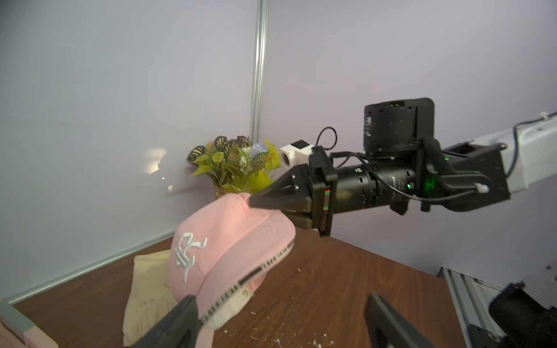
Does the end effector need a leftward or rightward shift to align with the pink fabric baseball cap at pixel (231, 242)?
Left.
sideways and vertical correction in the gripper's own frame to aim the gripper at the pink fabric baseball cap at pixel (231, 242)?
0.044 meters to the left and 0.034 meters down.
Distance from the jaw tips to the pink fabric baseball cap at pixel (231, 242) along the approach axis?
0.078 meters.
